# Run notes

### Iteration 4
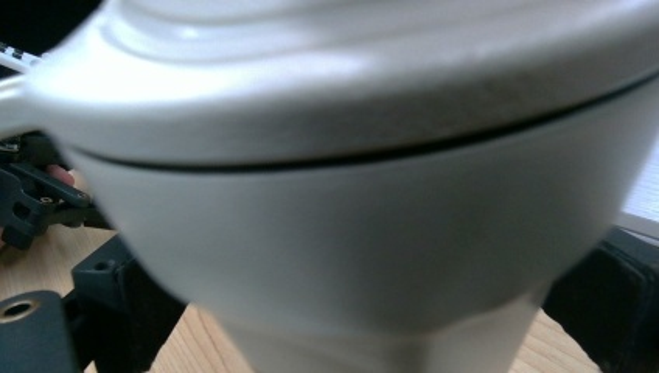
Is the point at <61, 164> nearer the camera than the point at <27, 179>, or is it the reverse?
the point at <27, 179>

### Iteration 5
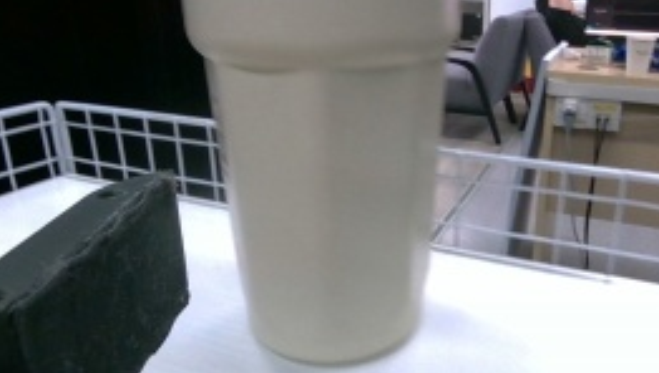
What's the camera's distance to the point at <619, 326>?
206 millimeters
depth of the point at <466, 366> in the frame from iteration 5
193 millimeters
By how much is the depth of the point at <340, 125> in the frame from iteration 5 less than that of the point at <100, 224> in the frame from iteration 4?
49 millimeters
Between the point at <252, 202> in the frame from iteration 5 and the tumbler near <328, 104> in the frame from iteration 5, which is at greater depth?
the point at <252, 202> in the frame from iteration 5
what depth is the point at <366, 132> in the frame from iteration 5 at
163 millimeters
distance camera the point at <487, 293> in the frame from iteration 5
233 millimeters
